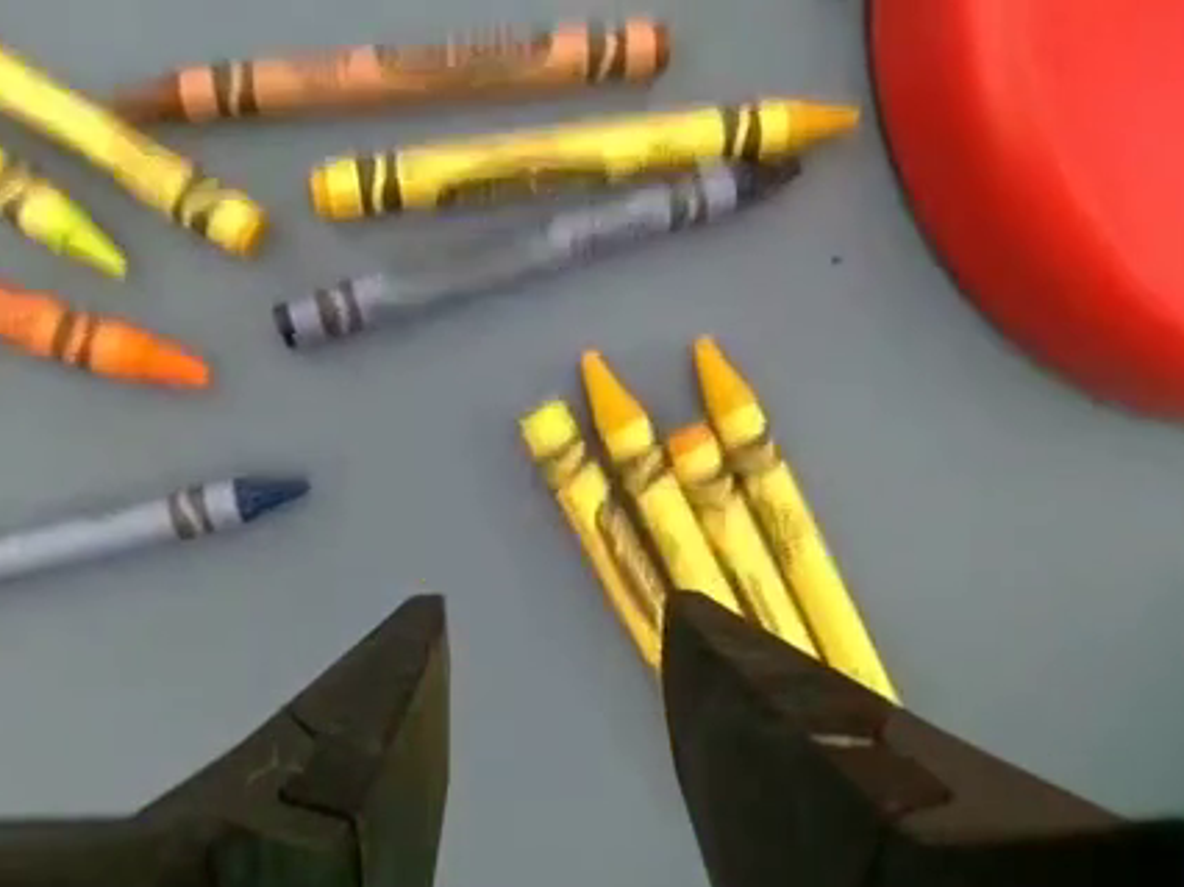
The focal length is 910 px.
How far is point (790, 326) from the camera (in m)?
0.158
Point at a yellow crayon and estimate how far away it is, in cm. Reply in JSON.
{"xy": [732, 404], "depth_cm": 15.3}
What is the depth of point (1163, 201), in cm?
13.3
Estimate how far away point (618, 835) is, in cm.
16.7
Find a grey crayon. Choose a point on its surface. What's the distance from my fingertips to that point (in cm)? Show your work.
Where the fingertips would meet: at (559, 651), depth ≈ 10.9 cm
Grey crayon: at (671, 207), depth ≈ 15.0 cm
Ahead = object depth − fingertip depth = 15.0 − 10.9 = 4.1 cm
Right of the fingertips ≈ 2.2 cm
Down from the fingertips ≈ -6.6 cm
Distance = √(ahead² + right² + down²) = √(4.1² + 2.2² + (-6.6)²) = 8.1 cm
